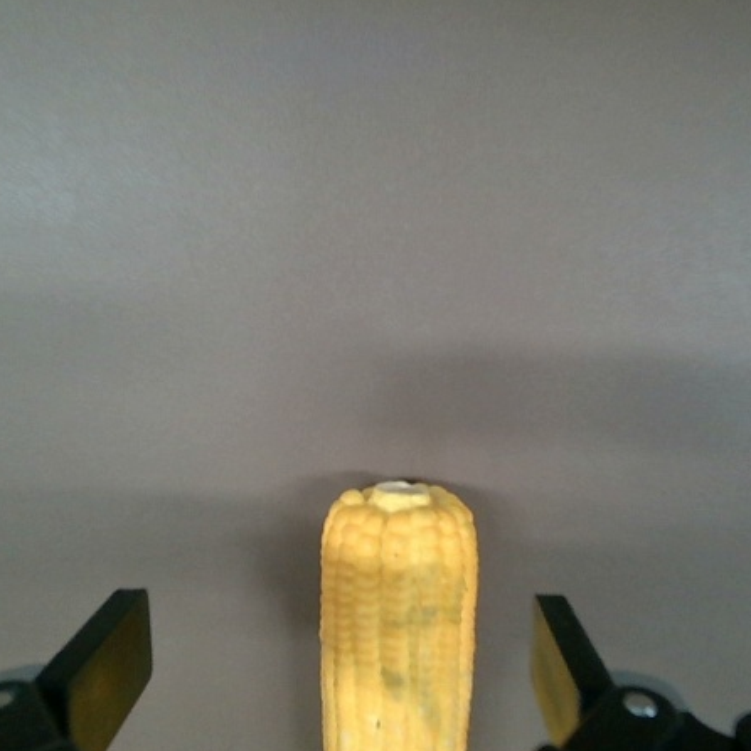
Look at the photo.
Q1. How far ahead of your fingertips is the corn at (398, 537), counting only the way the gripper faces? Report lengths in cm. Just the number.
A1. 3.5

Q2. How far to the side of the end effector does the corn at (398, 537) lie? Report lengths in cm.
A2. 1.4 right

